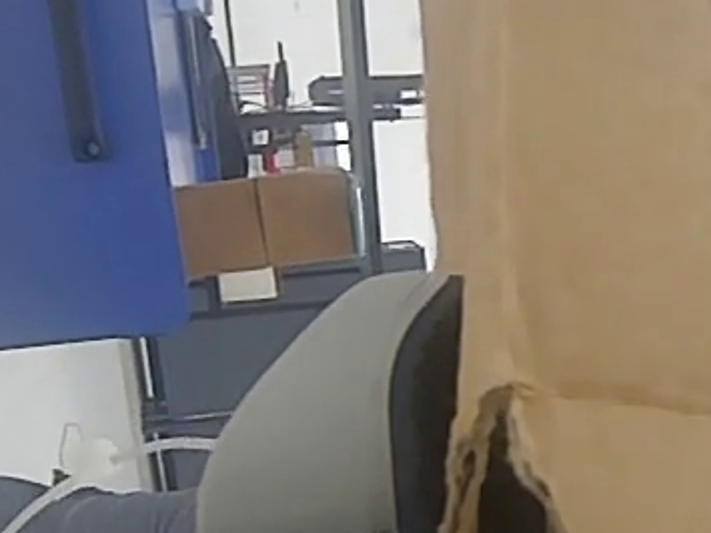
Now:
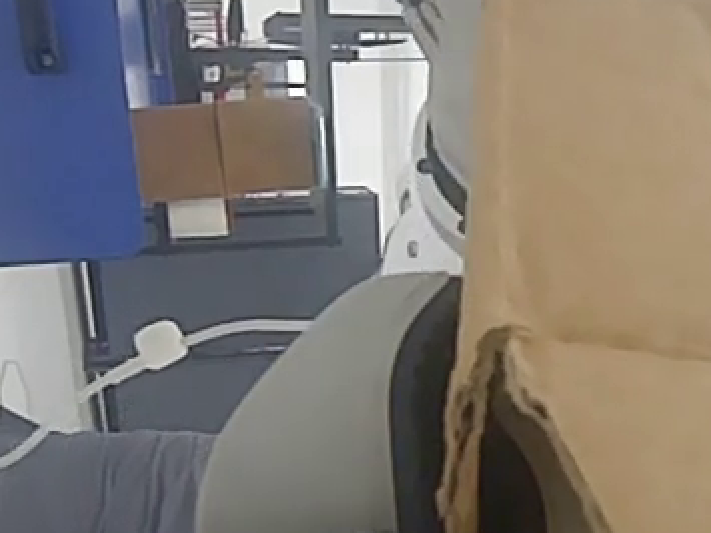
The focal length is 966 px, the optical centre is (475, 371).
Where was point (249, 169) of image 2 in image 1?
[290, 238]
